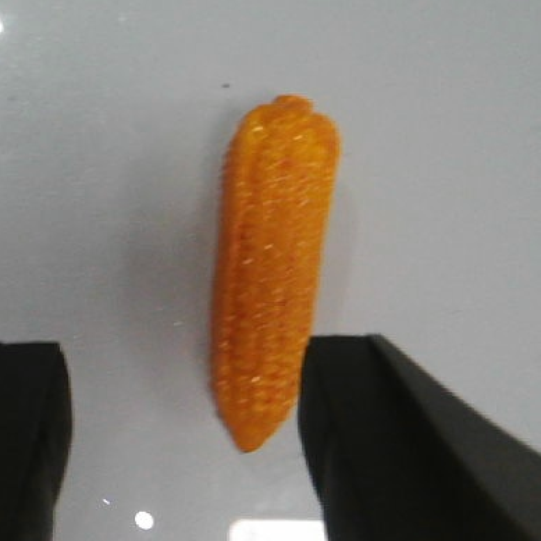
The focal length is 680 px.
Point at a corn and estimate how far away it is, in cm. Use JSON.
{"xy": [280, 166], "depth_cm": 26.8}
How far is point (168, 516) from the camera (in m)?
0.280
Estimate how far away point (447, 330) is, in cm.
29.6
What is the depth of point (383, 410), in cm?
9.3
